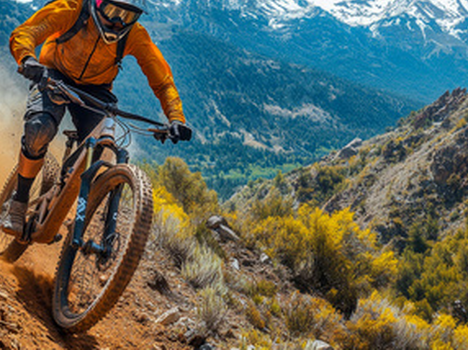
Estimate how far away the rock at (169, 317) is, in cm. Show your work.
Opposite edges: (156, 323), (179, 309)
True size ≈ 33.2 cm
Size in pixels = √((179 − 156)² + (323 − 309)²) = 27 px
Focal length ≈ 440 px
Distance from the camera = focal length × true size ÷ size in pixels = 440 × 33.2 ÷ 27 = 541.0 cm
